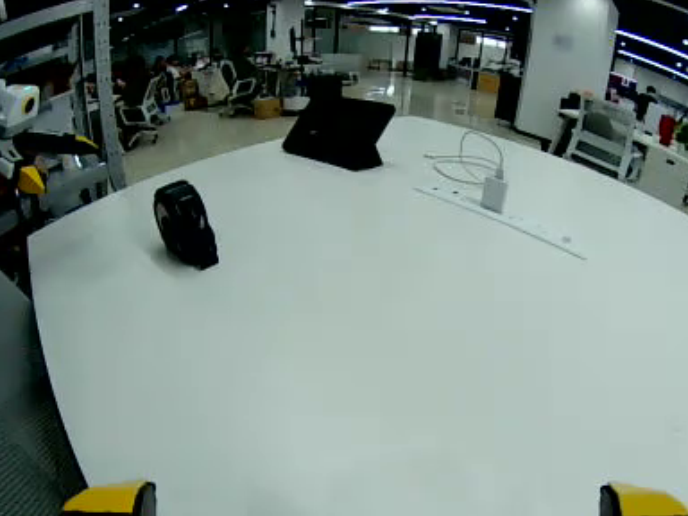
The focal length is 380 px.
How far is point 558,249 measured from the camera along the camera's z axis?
1.549 feet

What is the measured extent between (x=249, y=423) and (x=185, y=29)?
7077 millimetres

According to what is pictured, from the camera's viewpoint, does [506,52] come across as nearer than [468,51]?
Yes

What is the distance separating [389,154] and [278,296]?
20.89 inches

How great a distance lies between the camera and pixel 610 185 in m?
0.790

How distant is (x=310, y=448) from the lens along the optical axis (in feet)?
0.749

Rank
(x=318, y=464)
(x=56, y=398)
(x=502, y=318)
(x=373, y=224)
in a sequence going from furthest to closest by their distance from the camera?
(x=373, y=224) > (x=502, y=318) > (x=56, y=398) > (x=318, y=464)

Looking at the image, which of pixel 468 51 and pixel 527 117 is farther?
pixel 468 51

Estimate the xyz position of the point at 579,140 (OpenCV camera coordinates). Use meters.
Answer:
(1.837, -1.005, 2.519)

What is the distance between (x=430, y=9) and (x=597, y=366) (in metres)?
6.948

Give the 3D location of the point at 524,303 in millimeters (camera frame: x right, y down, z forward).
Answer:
(189, 44, 366)

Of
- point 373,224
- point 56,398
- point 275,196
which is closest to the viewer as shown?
point 56,398

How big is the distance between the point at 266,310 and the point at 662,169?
3.432 metres

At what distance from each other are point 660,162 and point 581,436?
333.6cm

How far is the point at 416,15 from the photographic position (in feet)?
18.452

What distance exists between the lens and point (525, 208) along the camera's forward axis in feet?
1.920

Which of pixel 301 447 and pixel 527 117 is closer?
pixel 301 447

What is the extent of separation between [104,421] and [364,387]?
21.1 centimetres

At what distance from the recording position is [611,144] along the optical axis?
7.653 feet

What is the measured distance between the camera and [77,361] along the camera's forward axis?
287 millimetres

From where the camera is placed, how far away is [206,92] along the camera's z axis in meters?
5.130

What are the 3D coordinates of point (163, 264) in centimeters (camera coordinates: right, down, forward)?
(-21.7, 0.2, 42.3)

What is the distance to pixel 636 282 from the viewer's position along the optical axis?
0.414 m
